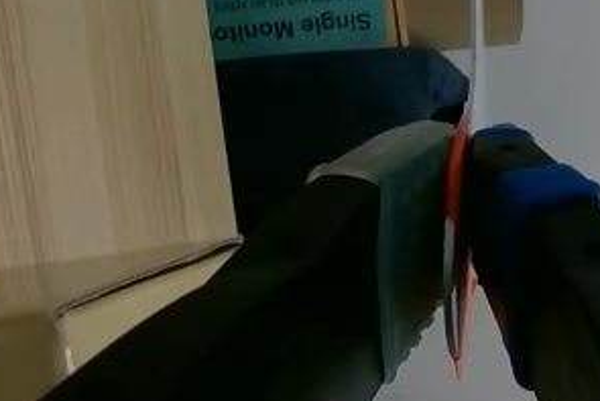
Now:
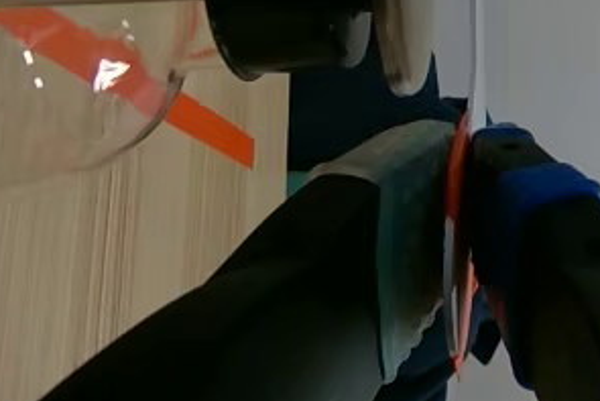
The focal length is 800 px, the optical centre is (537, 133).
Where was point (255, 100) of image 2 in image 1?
out of view
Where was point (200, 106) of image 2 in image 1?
out of view
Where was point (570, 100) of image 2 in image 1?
out of view
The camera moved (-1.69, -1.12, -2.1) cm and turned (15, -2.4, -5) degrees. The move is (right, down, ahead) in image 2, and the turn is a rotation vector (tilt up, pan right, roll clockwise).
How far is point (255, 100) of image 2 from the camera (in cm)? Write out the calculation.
Same point in image 1: out of view, so can't triangulate
Estimated depth ≈ 51.0 cm
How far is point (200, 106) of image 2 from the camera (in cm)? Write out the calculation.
Same point in image 1: out of view, so can't triangulate
Estimated depth ≈ 43.0 cm
